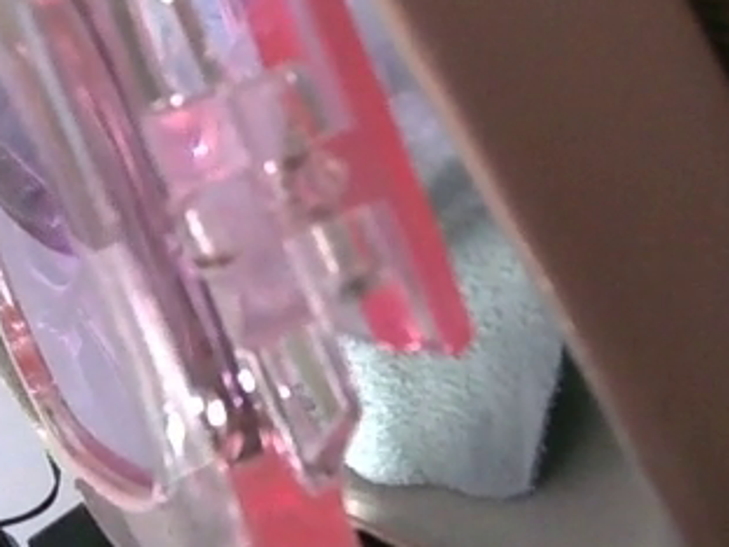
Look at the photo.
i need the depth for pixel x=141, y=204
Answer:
Roughly 0.061 m.
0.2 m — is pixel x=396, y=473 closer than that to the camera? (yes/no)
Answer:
Yes.
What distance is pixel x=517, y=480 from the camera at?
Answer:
Roughly 0.068 m.
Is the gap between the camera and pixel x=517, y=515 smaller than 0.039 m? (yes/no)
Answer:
No.
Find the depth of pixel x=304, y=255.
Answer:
Roughly 0.058 m.
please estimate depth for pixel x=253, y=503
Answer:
Roughly 0.066 m.
